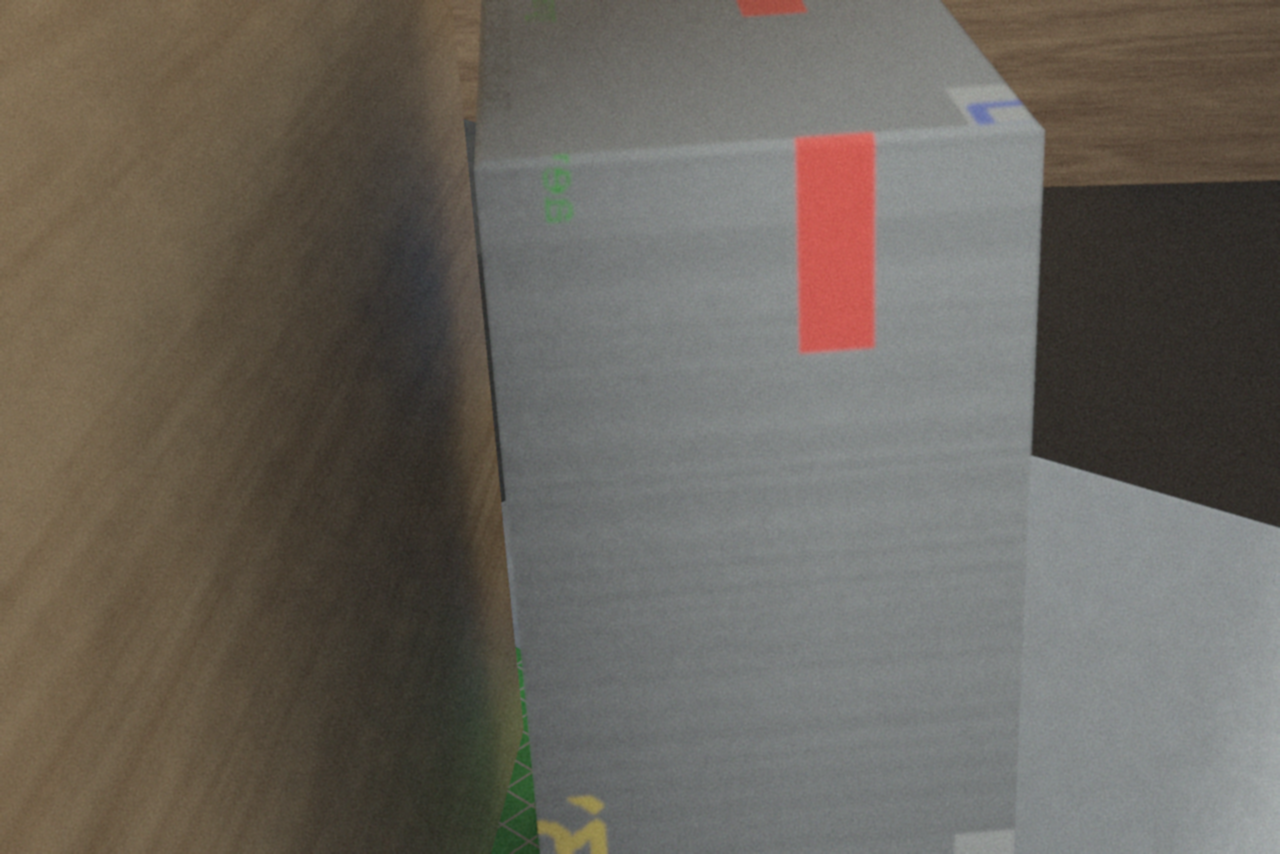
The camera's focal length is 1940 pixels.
- Work out which of the point at x=467, y=99 and the point at x=355, y=552 is closer to the camera.
(A) the point at x=355, y=552
(B) the point at x=467, y=99
- A
- Between the point at x=831, y=557 and the point at x=273, y=663, which is at greater depth?
(A) the point at x=273, y=663
(B) the point at x=831, y=557
- A
- is the point at x=1224, y=473 further away than 100 cm from cam
(A) No
(B) Yes
- B
